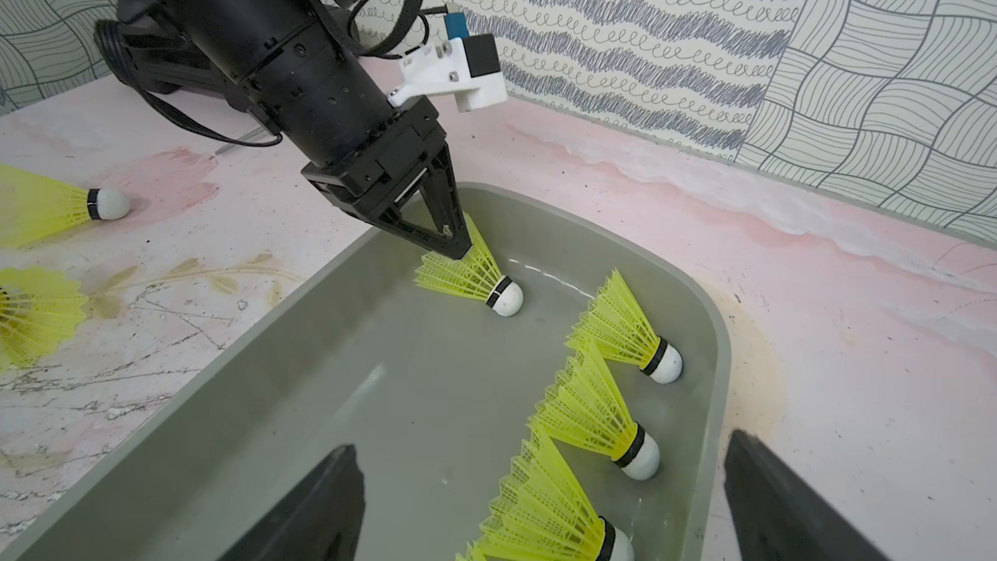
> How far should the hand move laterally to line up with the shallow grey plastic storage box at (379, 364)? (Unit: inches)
Left by 4.6 inches.
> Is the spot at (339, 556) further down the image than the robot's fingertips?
Yes.
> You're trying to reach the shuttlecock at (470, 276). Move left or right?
Left.
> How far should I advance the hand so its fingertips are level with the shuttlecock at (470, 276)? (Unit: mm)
205 millimetres.
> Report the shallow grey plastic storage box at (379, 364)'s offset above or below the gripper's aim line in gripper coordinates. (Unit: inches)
Down by 5.1 inches.
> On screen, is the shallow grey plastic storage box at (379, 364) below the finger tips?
No.
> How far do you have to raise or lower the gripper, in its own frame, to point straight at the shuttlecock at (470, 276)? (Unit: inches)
Down by 3.4 inches.
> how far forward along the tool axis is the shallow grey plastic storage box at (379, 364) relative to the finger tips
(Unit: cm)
16.3 centimetres.
